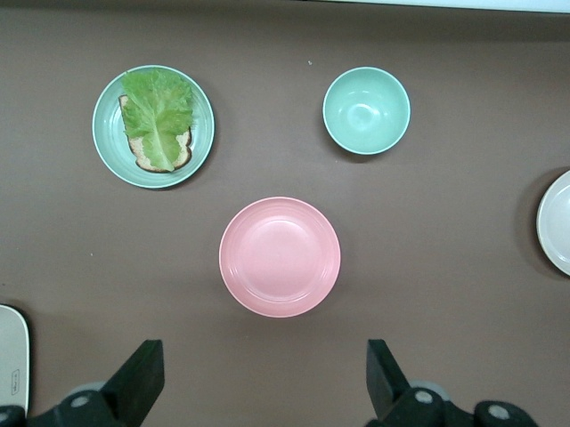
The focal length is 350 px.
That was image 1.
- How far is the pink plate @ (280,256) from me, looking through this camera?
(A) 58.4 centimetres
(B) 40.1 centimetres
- A
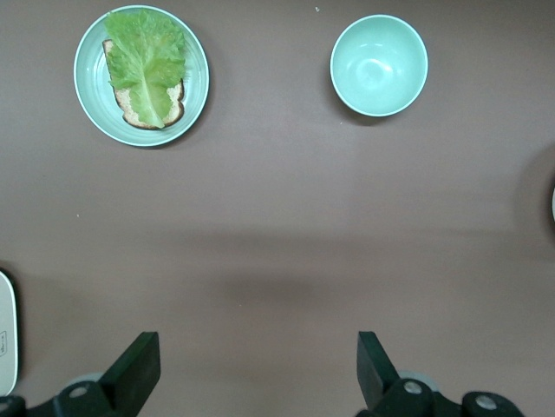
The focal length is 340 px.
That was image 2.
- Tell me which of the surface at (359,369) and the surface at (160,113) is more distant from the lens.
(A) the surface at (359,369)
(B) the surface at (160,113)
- B
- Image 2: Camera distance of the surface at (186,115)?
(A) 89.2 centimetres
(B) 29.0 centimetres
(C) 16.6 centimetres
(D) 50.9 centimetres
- D
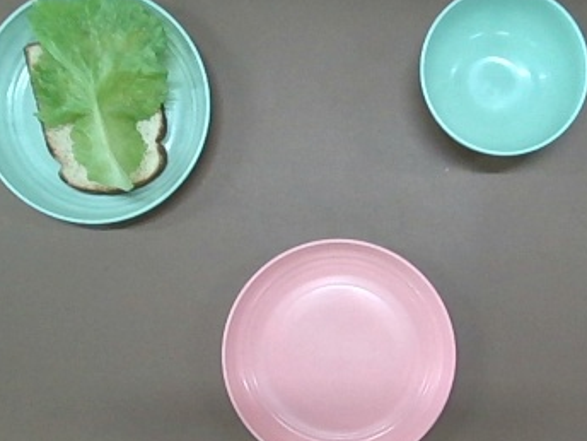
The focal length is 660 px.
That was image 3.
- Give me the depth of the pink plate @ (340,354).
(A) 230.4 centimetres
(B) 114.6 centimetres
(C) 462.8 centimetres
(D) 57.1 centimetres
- D
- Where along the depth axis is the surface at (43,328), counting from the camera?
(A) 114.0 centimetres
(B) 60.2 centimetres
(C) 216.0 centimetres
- B
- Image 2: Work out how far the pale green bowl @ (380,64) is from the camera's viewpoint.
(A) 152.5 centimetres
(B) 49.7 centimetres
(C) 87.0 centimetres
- B
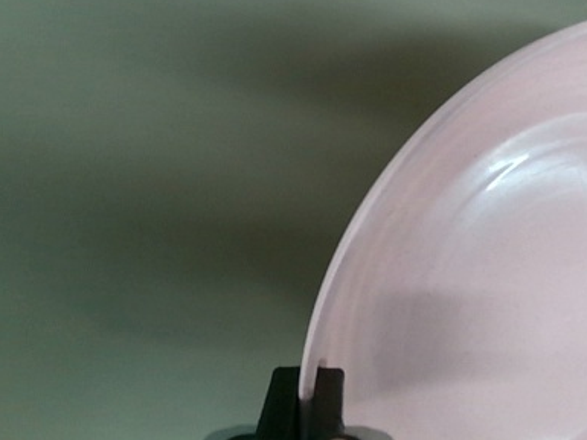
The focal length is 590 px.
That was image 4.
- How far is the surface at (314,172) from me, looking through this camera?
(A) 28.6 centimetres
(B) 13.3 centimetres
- A
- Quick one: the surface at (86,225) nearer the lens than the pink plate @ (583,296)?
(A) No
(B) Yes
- A
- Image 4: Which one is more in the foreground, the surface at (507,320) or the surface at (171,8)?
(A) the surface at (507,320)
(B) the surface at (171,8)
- A
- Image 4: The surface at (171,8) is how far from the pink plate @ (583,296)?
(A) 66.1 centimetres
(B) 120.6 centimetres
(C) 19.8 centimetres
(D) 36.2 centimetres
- C
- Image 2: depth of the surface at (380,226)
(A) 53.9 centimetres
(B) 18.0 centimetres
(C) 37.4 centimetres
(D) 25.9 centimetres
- A
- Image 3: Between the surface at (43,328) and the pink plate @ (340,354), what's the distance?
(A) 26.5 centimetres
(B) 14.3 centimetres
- A
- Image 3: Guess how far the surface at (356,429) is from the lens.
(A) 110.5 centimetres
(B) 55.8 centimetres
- B
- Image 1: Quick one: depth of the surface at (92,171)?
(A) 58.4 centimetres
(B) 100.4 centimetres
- A
